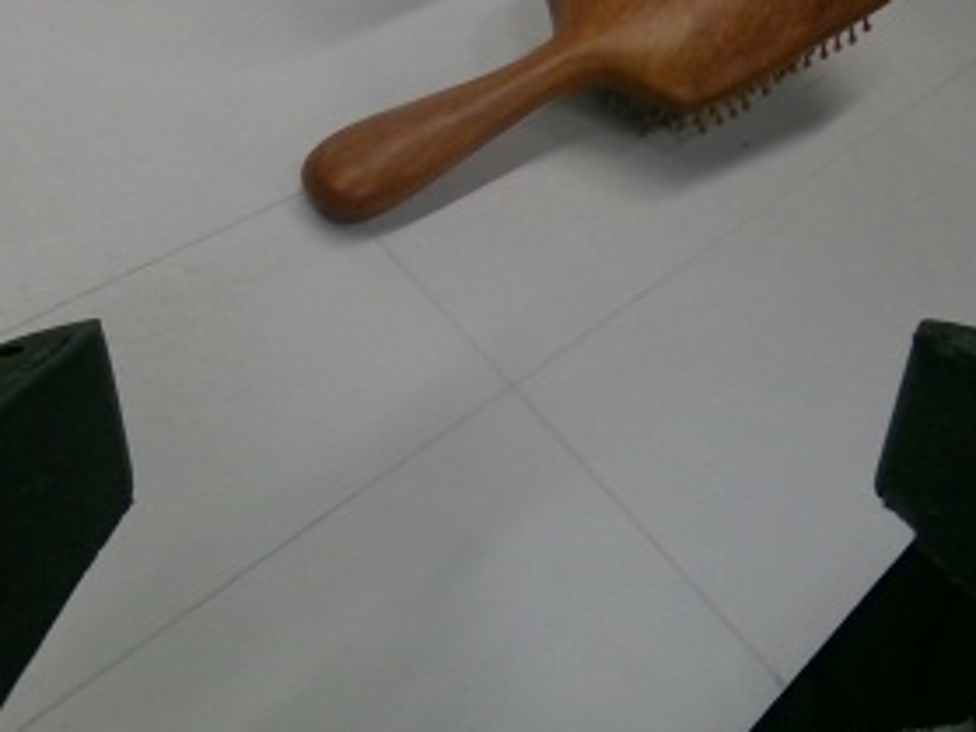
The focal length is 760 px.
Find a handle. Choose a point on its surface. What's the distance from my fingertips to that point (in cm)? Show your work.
Where the fingertips would meet: at (488, 384), depth ≈ 10.8 cm
Handle: at (390, 152), depth ≈ 23.2 cm
Forward = object depth - fingertip depth = 23.2 - 10.8 = 12.4 cm
Right of the fingertips ≈ -2.5 cm
Down from the fingertips ≈ -7.6 cm
Total distance = √(forward² + right² + down²) = √(12.4² + (-2.5)² + (-7.6)²) = 14.8 cm
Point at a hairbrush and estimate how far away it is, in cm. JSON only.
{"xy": [683, 54], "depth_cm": 24.7}
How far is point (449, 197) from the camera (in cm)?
25.1
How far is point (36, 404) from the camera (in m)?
0.073
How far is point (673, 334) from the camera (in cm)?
24.1
